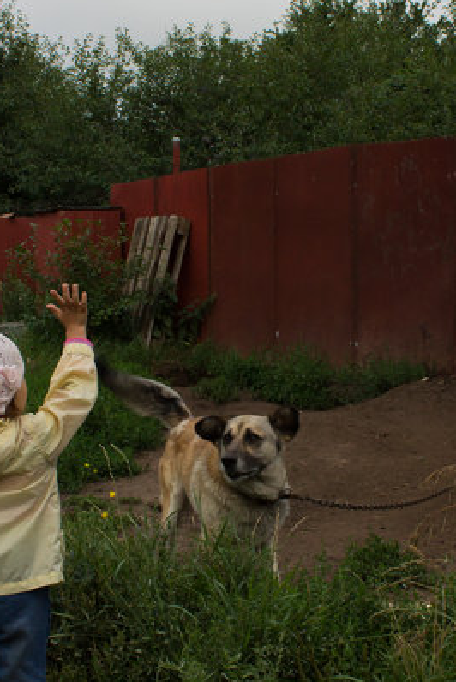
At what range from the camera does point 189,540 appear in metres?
6.07

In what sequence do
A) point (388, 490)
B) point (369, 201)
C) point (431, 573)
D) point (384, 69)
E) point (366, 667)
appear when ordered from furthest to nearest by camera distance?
1. point (384, 69)
2. point (369, 201)
3. point (388, 490)
4. point (431, 573)
5. point (366, 667)

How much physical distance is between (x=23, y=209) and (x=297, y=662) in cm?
2027

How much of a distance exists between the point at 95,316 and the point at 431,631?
908 centimetres

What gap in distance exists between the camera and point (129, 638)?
4111mm

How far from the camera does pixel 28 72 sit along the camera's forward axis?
975 inches

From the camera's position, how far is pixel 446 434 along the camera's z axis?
8.26 metres

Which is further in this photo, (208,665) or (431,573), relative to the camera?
(431,573)

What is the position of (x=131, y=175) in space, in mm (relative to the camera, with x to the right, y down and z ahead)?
(-2155, -3676, 23240)

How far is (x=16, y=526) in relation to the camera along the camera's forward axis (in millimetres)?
3355

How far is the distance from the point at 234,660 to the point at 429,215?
6701 mm

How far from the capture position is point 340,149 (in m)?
10.7

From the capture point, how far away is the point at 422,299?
32.2ft

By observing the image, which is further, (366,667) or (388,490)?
(388,490)

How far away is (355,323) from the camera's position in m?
10.6

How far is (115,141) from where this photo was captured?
23.7m

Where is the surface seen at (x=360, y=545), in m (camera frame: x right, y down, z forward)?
(0.77, 1.18, 5.99)

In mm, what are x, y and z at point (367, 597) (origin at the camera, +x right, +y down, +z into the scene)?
(563, 1032, 4187)

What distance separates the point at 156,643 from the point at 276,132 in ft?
56.5

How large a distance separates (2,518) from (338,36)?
21.0 metres

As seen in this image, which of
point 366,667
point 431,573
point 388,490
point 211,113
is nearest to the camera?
point 366,667

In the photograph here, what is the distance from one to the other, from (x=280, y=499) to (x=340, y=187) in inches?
229
